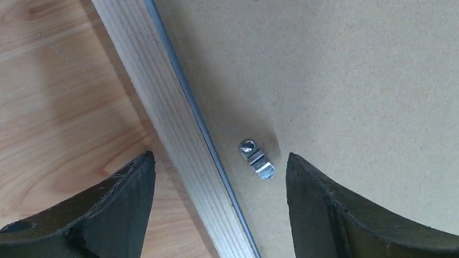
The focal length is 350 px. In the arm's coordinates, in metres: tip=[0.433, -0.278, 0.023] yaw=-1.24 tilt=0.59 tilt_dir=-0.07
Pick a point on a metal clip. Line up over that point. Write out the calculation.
Metal clip: at (252, 153)
Going straight down, the gripper lands at: (216, 156)
Offset right in the image ≈ 0.017 m
Offset up in the image ≈ -0.002 m
Image right, in the arm's axes = (cos(yaw), sin(yaw)) = (cos(-1.24), sin(-1.24)) = (0.325, -0.946)
Image up, in the arm's axes = (-sin(yaw), cos(yaw)) = (0.946, 0.325)
Move = offset right × image right + offset up × image up = 0.017 × (0.325, -0.946) + (-0.002) × (0.946, 0.325) = (0.004, -0.017) m
New position = tip + move = (0.433, -0.278) + (0.004, -0.017) = (0.437, -0.295) m
Length of the move = √(0.004² + (-0.017)²) = 0.017 m
Lined up before the move (within 0.02 m)? 0.017 < 0.02, so yes
